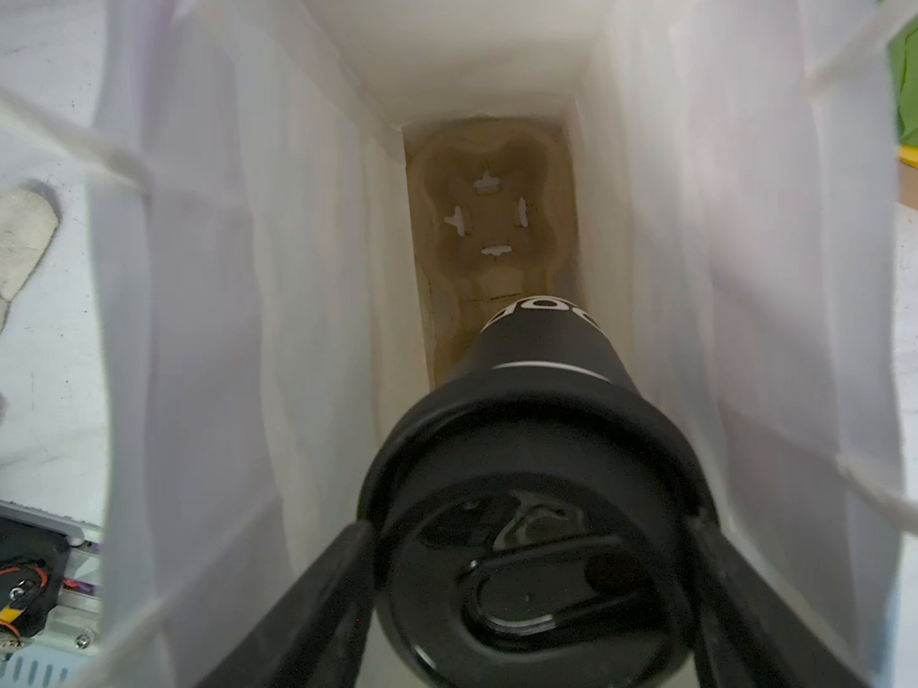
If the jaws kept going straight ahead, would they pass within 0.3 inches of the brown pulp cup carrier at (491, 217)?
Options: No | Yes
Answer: No
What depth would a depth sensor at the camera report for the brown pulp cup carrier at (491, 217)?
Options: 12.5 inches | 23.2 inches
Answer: 12.5 inches
